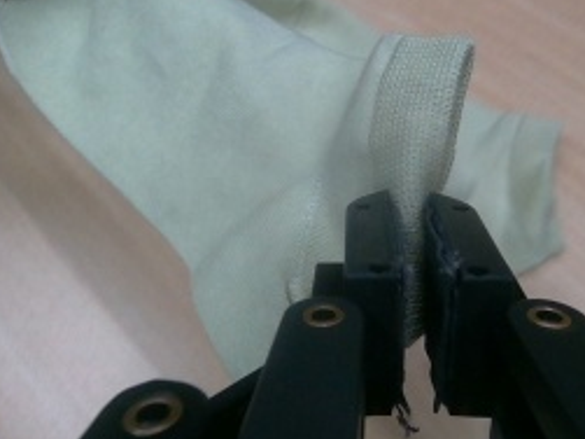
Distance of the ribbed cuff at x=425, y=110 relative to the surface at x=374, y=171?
0.8 inches
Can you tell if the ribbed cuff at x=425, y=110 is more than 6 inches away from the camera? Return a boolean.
False
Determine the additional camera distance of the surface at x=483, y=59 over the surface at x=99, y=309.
1.7 inches
